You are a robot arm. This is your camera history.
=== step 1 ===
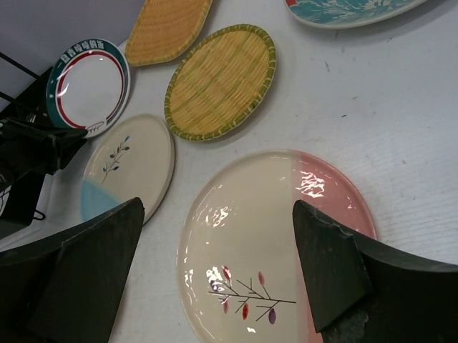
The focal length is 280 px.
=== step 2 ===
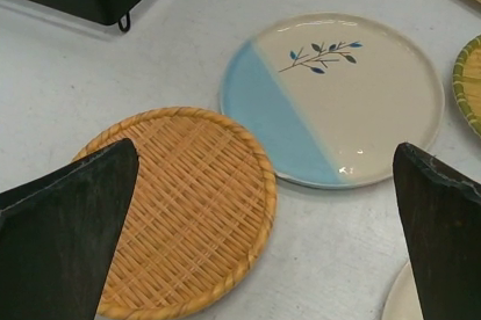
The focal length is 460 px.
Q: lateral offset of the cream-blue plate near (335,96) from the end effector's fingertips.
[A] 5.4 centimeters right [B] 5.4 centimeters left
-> A
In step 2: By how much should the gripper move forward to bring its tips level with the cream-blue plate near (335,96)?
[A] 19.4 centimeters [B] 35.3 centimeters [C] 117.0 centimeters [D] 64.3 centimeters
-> A
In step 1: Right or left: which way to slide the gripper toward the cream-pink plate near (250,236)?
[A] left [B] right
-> B
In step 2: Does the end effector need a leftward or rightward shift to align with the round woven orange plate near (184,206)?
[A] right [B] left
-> B
